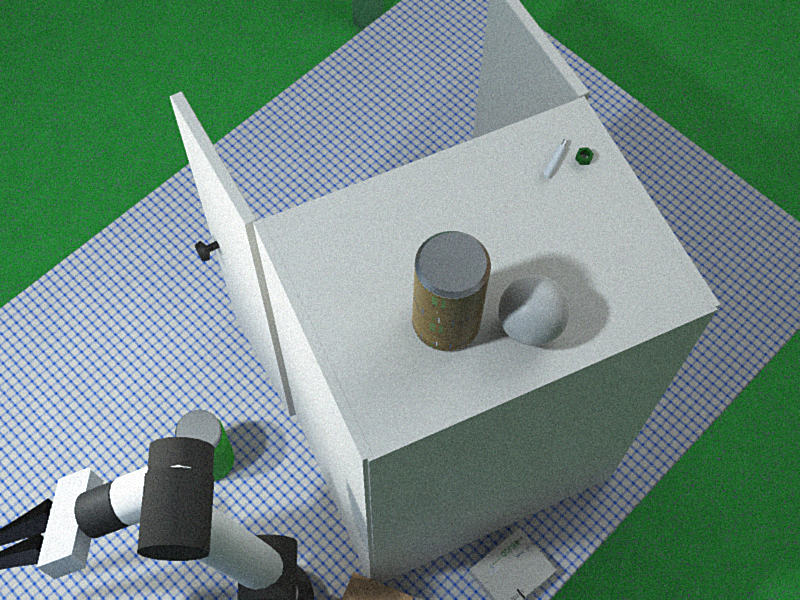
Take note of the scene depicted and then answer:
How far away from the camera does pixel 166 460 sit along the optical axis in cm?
112.5

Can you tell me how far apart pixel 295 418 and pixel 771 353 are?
0.728 m

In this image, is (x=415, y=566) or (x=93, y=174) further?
(x=93, y=174)

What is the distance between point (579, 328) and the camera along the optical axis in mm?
1033

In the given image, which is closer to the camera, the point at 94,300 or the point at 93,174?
the point at 94,300

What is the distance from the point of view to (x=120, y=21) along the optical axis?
282.8 centimetres

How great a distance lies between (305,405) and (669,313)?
50.3 cm

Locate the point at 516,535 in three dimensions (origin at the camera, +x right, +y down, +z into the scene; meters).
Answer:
(0.161, 0.325, 1.481)

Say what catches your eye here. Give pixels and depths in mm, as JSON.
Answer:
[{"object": "plug", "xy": [555, 159], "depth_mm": 1108}, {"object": "ball", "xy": [534, 310], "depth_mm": 971}]

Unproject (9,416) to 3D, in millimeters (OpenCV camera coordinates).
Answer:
(-574, 171, 1579)

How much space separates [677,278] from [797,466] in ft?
4.694

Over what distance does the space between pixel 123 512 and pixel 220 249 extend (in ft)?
1.282

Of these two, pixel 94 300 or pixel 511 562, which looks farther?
pixel 94 300

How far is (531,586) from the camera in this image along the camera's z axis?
4.759 ft

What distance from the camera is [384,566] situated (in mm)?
1390

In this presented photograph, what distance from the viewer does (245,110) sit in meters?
2.706

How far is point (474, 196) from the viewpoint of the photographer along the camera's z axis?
1098mm

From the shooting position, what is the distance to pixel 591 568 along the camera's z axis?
220.9 cm
